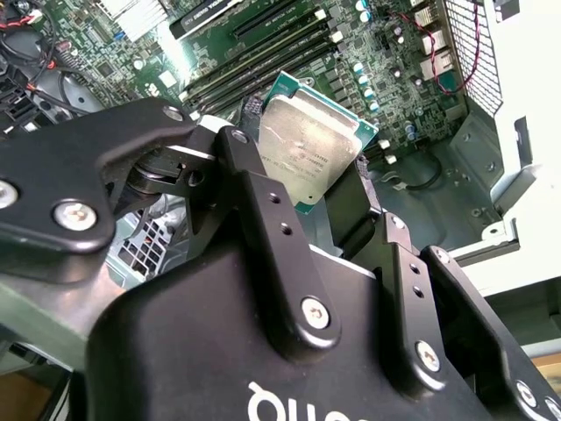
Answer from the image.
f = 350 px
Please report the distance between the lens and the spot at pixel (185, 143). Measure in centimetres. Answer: 11.0 centimetres.
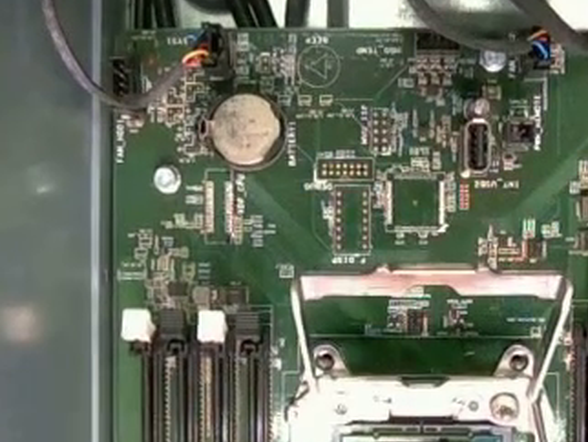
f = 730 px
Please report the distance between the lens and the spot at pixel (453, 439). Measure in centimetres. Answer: 19.9 centimetres.
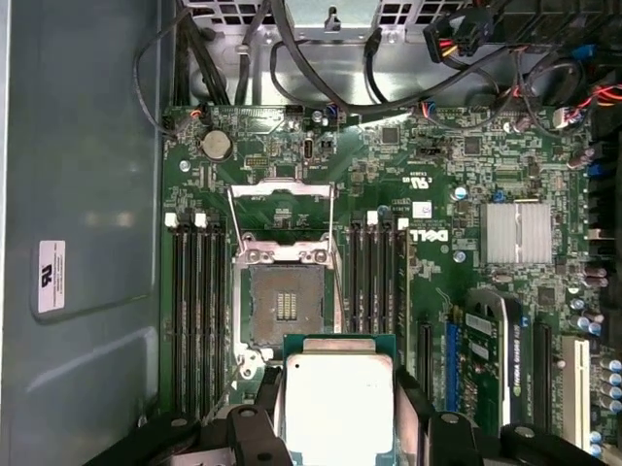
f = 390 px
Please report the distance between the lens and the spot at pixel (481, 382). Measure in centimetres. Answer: 22.0 centimetres.
